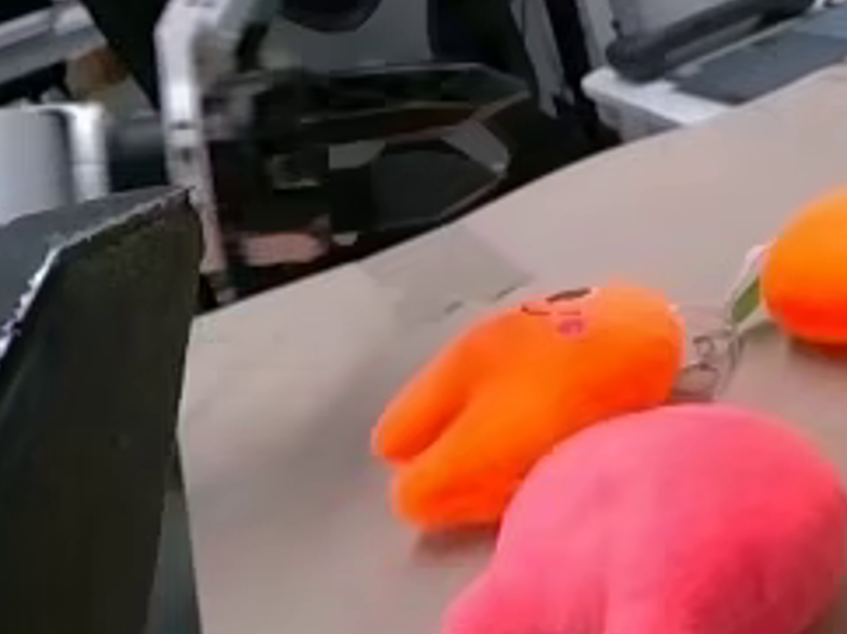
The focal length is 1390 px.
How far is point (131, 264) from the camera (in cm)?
8.5
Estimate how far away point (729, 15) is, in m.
1.21
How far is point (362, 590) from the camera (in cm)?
41.7
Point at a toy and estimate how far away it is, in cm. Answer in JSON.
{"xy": [558, 366], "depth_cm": 43.5}
